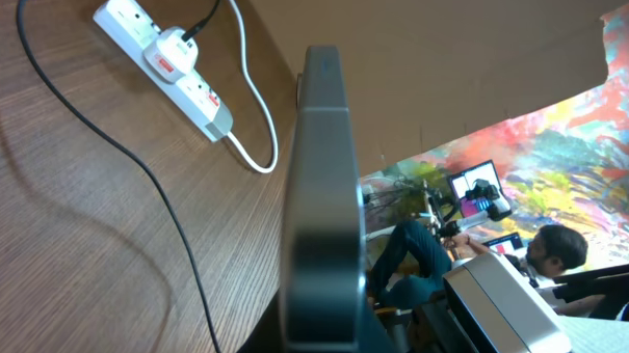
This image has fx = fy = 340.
The distance from the camera to the spot at (271, 14) is 77.9cm.
The distance from the camera to the spot at (572, 196) is 266.2cm.
The distance from the camera to the spot at (609, 138) is 235.2cm.
The distance from the camera to the spot at (533, 182) is 264.1cm.
The distance from the camera to the spot at (285, 154) is 67.9cm.
